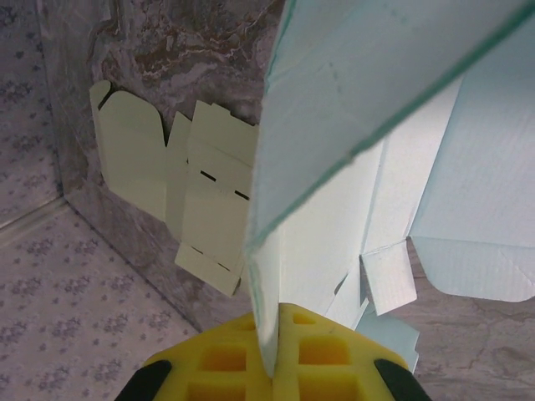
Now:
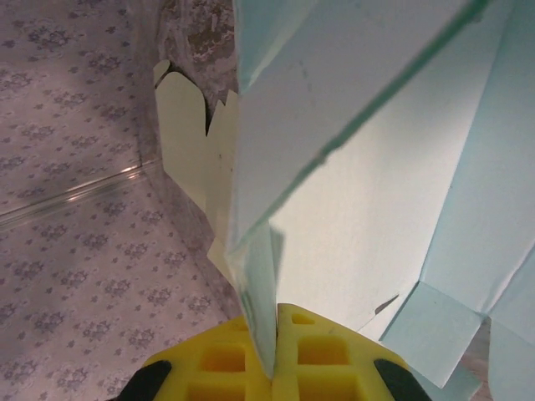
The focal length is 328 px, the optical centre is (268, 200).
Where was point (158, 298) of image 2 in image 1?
[115, 326]
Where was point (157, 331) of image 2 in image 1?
[123, 358]
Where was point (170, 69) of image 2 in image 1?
[112, 89]
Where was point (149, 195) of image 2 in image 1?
[76, 224]
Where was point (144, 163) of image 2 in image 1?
[66, 191]
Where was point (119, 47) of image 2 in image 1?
[29, 72]
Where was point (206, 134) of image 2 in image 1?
[166, 145]
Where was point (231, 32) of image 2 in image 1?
[192, 50]
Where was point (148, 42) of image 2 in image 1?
[76, 64]
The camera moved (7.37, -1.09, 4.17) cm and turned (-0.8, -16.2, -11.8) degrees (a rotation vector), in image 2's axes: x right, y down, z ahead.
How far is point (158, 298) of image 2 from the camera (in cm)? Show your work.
Match in image 1: (115, 326)
Lens distortion: small
With the camera's turn undone = (115, 326) rotated by (0.8, 16.2, 11.8) degrees = (198, 288)
Disparity in x = 198 − 158 = 40 px
Pixels from centre = 198 − 268 = -70 px
Depth = (focal length × move right − pixels from centre × move ahead) ÷ disparity = (328 × 7.37 − (-70) × 4.17) ÷ 40 = (2417.36 − (-291.9)) ÷ 40 = 2709.26 ÷ 40 = 67.7 cm
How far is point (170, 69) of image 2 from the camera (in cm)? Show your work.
Match in image 1: (112, 89)
Lens distortion: small
With the camera's turn undone = (112, 89) rotated by (0.8, 16.2, 11.8) degrees = (237, 74)
Disparity in x = 237 − 170 = 67 px
Pixels from centre = 237 − 268 = -31 px
Depth = (focal length × move right − pixels from centre × move ahead) ÷ disparity = (328 × 7.37 − (-31) × 4.17) ÷ 67 = (2417.36 − (-129.27)) ÷ 67 = 2546.63 ÷ 67 = 38.0 cm
